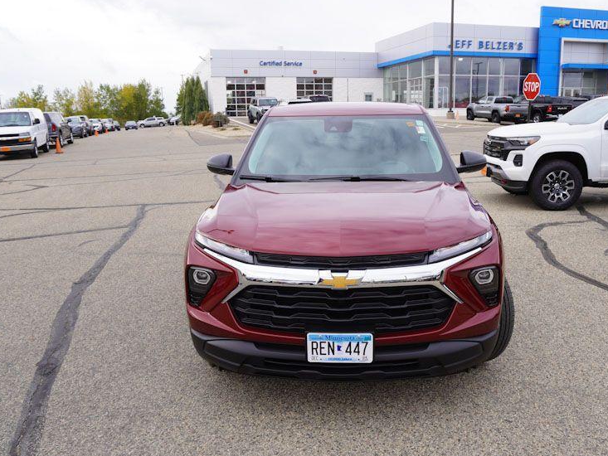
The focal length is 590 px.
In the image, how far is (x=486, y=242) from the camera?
10.6 ft

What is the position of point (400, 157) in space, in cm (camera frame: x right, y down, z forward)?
(73, -54, 446)

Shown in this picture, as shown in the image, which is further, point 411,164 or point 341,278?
point 411,164

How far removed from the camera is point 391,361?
118 inches

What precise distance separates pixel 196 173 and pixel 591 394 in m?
13.5

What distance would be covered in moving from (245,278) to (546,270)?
402 cm

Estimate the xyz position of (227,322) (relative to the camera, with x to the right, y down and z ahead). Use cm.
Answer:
(-41, 51, 317)

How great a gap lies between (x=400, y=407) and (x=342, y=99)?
64.5 meters

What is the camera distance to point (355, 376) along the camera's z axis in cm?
303

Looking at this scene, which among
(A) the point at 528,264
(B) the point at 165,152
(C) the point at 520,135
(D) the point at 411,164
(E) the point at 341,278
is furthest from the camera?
(B) the point at 165,152

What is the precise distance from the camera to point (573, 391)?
137 inches

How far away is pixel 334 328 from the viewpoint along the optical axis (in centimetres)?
301

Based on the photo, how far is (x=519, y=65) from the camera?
52419 mm

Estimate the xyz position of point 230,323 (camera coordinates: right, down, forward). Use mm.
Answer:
(-397, 516, 3167)

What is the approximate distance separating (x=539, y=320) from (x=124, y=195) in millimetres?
9573

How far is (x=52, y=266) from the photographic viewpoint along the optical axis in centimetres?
668

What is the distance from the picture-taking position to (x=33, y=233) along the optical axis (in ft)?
28.3

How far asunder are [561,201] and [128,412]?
7802 millimetres

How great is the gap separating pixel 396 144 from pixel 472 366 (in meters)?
2.05

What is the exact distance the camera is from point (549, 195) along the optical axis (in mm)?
9166

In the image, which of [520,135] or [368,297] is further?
[520,135]

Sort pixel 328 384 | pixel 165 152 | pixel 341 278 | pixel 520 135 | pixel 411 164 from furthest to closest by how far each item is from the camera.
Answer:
pixel 165 152, pixel 520 135, pixel 411 164, pixel 328 384, pixel 341 278

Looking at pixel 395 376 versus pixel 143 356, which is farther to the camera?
pixel 143 356
